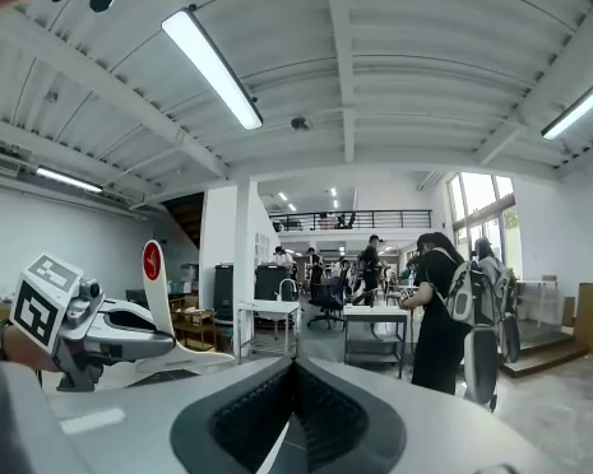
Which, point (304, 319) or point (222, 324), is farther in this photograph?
point (304, 319)

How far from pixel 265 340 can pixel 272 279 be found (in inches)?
36.24

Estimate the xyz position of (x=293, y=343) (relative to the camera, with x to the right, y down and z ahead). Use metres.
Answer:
(-0.035, 1.447, 2.381)

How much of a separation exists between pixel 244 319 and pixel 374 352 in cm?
178.1

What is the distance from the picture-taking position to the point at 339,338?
243.1 centimetres

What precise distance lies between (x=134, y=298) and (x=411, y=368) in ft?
14.140

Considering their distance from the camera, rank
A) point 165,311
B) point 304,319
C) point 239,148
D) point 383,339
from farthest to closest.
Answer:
point 304,319, point 239,148, point 383,339, point 165,311

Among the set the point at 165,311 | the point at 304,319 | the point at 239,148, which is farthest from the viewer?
the point at 304,319

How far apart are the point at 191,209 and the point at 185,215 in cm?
34.8

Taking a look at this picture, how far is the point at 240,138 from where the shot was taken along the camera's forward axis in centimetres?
235.9

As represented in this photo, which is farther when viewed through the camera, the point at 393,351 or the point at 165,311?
the point at 393,351

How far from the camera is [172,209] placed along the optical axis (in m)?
3.913

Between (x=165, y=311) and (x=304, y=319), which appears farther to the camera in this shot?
(x=304, y=319)

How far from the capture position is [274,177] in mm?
2908

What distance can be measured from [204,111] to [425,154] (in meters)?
2.733

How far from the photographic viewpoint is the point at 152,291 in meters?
0.191

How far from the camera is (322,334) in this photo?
259.1 cm

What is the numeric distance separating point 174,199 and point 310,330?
3.785 metres

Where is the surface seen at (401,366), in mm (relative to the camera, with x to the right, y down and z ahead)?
(1199, 1425, 1722)

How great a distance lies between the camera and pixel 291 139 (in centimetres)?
241.4

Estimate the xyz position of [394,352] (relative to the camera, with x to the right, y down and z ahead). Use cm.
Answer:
(125.3, 141.9, 200.6)

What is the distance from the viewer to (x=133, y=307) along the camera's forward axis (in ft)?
0.657

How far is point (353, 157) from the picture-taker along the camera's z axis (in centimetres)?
250.1
